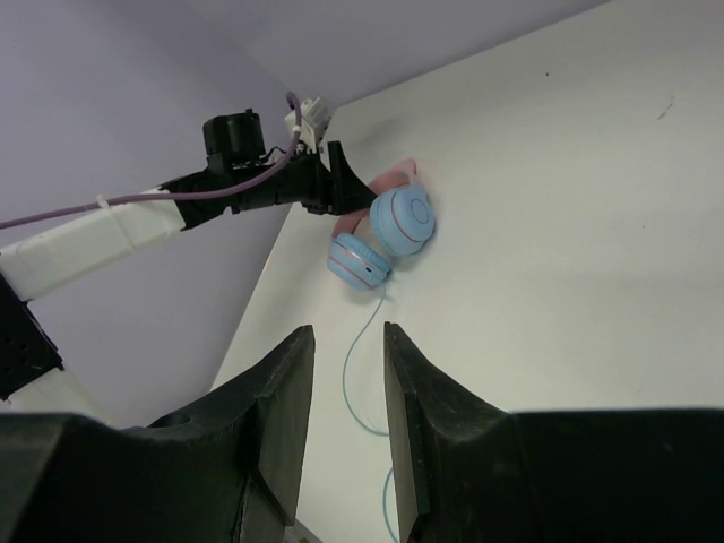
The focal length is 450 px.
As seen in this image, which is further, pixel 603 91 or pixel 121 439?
pixel 603 91

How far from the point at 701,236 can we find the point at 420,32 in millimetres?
544

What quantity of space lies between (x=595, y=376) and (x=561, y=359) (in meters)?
0.032

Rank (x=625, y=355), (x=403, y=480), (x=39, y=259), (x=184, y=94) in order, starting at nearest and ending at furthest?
(x=403, y=480) → (x=625, y=355) → (x=39, y=259) → (x=184, y=94)

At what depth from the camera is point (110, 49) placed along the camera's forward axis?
29.17 inches

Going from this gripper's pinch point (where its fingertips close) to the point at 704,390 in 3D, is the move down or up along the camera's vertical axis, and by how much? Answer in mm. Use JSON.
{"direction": "down", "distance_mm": 61}

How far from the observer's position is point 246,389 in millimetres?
89

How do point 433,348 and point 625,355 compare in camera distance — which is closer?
point 625,355

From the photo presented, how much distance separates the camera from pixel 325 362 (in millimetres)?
612

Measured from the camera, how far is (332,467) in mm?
519

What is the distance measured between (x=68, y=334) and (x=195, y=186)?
419 mm

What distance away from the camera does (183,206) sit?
19.86 inches

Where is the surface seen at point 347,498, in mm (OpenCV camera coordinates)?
(-18, 243, 483)

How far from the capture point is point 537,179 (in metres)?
0.489

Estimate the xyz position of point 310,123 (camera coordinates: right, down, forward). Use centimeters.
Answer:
(-7.2, -20.3, 60.1)

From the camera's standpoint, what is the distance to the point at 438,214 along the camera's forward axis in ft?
1.900

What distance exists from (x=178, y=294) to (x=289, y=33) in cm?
53.0

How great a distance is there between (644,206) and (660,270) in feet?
0.216

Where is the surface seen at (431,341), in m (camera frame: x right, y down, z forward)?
(0.075, 0.073, 0.496)

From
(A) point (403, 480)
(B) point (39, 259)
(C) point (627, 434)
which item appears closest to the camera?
(C) point (627, 434)

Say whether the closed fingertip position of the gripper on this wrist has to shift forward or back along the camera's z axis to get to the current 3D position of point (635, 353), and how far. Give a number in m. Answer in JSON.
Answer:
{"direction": "forward", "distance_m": 0.197}

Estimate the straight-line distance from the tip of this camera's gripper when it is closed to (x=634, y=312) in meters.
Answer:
0.308

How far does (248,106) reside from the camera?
0.899 metres

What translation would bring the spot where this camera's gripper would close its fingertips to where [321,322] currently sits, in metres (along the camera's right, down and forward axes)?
(-0.057, 0.051, 0.509)

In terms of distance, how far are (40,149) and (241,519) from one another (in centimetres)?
82.7

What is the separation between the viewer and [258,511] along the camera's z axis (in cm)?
7.4

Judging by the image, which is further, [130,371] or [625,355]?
[130,371]
